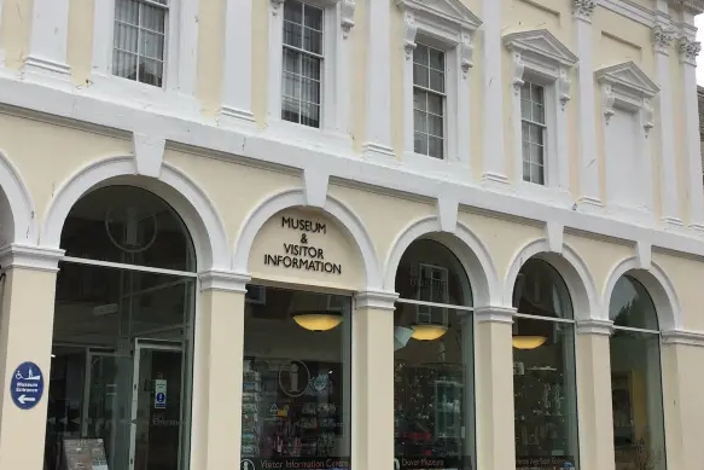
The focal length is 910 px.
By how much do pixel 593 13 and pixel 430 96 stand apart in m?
4.46

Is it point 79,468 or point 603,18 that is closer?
point 79,468

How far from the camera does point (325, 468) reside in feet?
40.3

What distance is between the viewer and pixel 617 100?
57.0ft

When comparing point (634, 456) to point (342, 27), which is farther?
point (634, 456)

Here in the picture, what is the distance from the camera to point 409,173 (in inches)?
531

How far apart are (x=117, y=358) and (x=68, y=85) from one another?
328 centimetres

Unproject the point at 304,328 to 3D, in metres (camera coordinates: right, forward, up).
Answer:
(-0.65, 12.45, -1.28)

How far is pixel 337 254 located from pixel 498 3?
218 inches

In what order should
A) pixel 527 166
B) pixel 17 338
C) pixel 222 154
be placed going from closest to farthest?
1. pixel 17 338
2. pixel 222 154
3. pixel 527 166

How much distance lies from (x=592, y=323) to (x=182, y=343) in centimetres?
755

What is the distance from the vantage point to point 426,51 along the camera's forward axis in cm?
1468

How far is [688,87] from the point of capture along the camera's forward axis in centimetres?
1868

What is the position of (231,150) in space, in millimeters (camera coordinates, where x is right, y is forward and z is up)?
(-1545, 11649, 1078)

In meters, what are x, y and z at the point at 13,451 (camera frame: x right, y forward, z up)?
(-3.56, 9.47, -2.28)

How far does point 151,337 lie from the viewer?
441 inches

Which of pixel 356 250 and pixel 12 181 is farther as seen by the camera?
pixel 356 250

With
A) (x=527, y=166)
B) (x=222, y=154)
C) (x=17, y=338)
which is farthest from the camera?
(x=527, y=166)

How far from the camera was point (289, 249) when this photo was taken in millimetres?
12258

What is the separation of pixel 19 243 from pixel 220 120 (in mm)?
3123

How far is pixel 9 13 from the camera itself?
10.4m

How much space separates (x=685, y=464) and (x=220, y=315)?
982cm

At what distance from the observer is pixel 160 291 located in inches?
446
